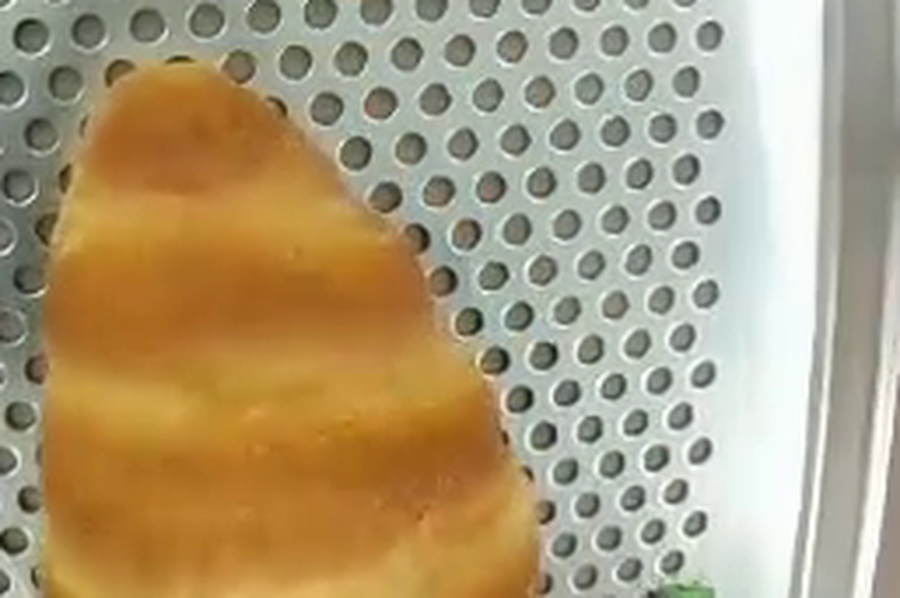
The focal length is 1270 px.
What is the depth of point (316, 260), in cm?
15.1
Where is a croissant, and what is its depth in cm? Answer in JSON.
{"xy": [274, 498], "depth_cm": 14.7}
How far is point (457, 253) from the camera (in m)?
0.19
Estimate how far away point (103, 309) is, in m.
0.15
